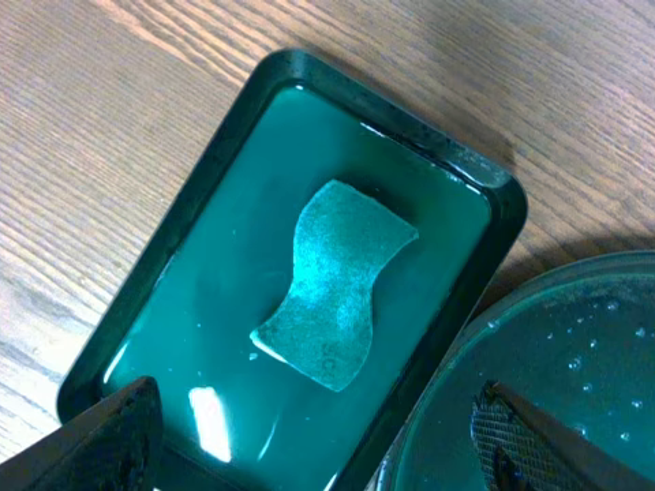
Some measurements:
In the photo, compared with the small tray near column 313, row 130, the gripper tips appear lower.
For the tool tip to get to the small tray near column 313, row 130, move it 4 mm left, 10 mm up and 239 mm forward.
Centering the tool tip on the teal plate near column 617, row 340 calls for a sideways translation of 203 mm right.
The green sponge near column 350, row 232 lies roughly 188 mm from the fingertips.
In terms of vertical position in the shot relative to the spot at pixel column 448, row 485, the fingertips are further up.
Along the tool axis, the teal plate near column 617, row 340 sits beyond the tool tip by 169 mm.
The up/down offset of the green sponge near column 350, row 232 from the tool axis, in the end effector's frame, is 42 mm down.
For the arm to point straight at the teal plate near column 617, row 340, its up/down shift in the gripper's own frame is 116 mm down.
